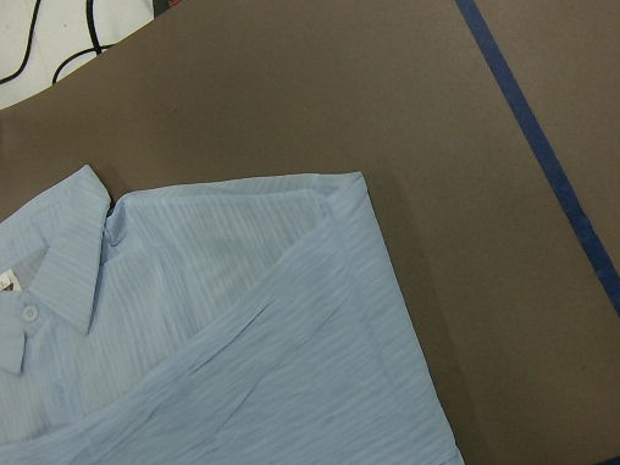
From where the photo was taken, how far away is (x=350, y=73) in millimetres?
379

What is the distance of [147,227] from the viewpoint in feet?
1.36

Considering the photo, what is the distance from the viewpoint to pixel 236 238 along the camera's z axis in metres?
0.39

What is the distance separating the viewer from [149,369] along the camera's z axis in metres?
0.40

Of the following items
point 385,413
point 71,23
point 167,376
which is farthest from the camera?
point 71,23

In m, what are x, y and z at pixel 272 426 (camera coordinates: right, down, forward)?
(-0.024, 0.123, 0.359)

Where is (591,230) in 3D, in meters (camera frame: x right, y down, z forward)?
(0.158, -0.001, 0.311)

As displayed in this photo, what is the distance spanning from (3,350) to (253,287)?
21.6 cm

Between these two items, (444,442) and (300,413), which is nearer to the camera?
(444,442)

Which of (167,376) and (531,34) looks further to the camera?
(167,376)

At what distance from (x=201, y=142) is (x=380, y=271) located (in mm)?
168

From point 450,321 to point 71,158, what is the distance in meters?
0.32

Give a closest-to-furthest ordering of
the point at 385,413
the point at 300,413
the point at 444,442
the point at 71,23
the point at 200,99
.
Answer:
the point at 444,442
the point at 385,413
the point at 300,413
the point at 200,99
the point at 71,23

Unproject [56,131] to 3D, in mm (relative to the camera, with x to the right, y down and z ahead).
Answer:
(-202, -81, 461)

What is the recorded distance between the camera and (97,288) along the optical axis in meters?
0.42

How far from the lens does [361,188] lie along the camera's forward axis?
0.35m

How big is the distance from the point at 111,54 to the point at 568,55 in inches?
13.22

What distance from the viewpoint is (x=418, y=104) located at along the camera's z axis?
35.9cm

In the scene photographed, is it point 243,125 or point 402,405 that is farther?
point 243,125

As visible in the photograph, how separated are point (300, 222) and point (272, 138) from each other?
0.07 meters

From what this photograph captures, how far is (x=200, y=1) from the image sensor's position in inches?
17.01

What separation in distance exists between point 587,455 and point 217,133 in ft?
1.01

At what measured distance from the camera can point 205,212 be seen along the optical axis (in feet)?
1.31
